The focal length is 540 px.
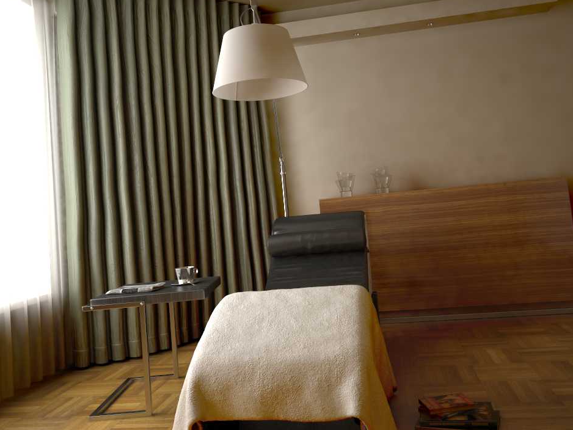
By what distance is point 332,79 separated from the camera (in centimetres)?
427

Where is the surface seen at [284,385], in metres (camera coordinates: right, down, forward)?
(-0.01, 0.54, 1.78)

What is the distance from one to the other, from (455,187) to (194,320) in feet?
6.62

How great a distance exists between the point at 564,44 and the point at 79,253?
3.74m

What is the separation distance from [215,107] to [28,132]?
1.34 m

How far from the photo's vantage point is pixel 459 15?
388 centimetres

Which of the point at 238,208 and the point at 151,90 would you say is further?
the point at 238,208

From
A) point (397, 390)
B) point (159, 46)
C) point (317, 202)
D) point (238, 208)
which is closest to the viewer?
point (397, 390)

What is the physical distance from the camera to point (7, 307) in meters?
2.80

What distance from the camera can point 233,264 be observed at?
3939 millimetres

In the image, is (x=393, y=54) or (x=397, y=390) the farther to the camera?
(x=393, y=54)

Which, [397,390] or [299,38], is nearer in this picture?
[397,390]

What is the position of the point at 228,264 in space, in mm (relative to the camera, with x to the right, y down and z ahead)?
(-416, 355, 3948)

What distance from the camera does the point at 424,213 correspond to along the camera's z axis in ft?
12.3

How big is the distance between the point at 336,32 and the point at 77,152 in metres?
2.09

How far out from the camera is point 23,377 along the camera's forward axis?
9.61ft

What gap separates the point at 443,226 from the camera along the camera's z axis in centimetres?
373

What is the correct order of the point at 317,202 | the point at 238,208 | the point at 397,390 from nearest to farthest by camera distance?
the point at 397,390 < the point at 238,208 < the point at 317,202

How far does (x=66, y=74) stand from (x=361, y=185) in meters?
2.27

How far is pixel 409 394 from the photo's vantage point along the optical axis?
2420 mm

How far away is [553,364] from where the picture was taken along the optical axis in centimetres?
263

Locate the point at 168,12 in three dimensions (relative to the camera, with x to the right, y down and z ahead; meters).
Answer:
(-0.83, -1.42, 3.69)

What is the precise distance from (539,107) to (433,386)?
252 cm
